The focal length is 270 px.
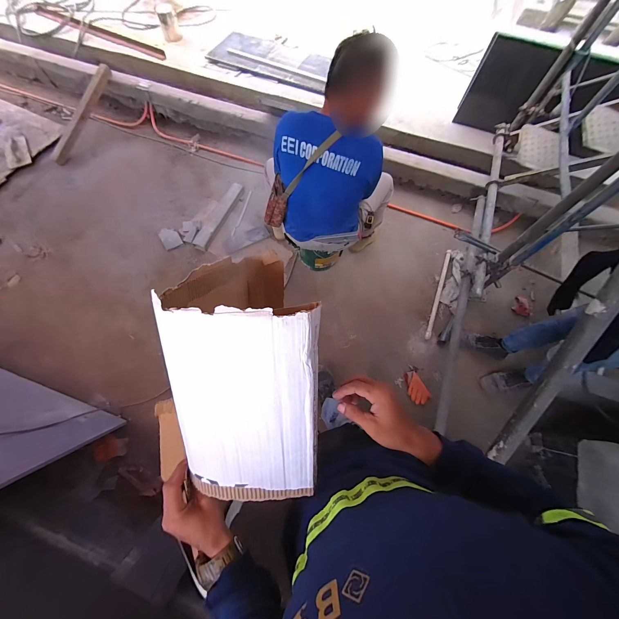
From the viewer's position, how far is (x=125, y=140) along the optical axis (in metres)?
2.099

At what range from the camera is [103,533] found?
1037mm

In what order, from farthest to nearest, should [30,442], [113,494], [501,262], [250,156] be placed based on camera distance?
[250,156] → [501,262] → [113,494] → [30,442]

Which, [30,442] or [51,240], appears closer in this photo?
[30,442]

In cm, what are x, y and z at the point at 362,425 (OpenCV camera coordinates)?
(7.6, 16.6, 38.5)

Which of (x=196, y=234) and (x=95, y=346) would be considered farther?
(x=196, y=234)

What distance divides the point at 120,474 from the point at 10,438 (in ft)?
1.444

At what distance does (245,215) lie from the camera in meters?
1.849

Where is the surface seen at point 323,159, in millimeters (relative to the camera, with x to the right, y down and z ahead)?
(50, -549, 986)

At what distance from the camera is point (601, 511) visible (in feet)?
3.047

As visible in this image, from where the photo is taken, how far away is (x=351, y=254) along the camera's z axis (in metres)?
1.785

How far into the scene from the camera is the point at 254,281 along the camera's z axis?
2.397ft

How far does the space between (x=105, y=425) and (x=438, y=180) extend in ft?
7.854

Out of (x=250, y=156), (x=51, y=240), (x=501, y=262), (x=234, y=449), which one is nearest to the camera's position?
(x=234, y=449)

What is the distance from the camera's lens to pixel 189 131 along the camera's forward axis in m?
2.125

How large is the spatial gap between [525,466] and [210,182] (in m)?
2.466

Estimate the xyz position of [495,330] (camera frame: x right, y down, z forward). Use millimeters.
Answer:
(1100, 122, 1595)

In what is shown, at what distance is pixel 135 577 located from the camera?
2.853 ft

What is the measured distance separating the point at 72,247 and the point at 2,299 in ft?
1.509

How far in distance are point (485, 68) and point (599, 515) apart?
7.311ft

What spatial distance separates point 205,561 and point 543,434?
1.482 metres

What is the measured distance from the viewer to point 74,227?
178.7 cm

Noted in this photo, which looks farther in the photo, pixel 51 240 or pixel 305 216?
pixel 51 240
